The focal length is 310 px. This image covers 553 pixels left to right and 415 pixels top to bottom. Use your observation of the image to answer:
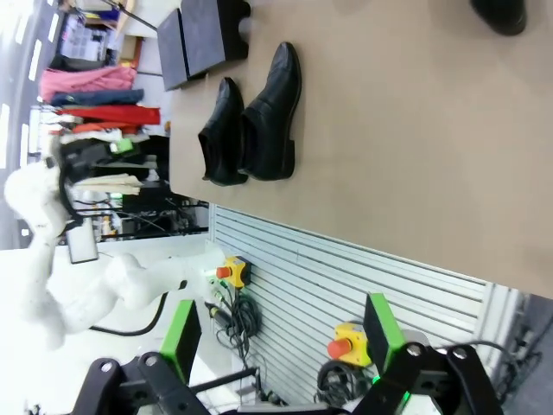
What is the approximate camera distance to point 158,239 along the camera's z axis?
4.464ft

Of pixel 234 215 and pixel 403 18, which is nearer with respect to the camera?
pixel 403 18

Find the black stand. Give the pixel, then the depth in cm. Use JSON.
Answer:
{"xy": [203, 30], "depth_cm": 68.8}

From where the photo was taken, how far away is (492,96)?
0.295 m

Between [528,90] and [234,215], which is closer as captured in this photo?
[528,90]

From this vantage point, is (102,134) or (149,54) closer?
(102,134)

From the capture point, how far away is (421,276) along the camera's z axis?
1.742 ft

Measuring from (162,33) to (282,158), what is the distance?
0.718 metres

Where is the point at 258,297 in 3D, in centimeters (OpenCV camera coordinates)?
(-5.7, 26.8, 96.9)

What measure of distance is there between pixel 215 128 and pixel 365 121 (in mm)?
341

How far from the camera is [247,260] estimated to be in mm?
1010

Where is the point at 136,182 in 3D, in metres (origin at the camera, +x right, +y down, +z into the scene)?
(-0.986, -0.214, 2.054)

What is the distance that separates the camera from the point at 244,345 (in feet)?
3.298

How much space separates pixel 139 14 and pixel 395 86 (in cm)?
347.1

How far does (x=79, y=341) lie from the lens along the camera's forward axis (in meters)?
1.105

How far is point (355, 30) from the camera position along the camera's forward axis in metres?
0.443

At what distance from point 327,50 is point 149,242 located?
3.770 feet

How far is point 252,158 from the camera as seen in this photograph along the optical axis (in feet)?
1.846
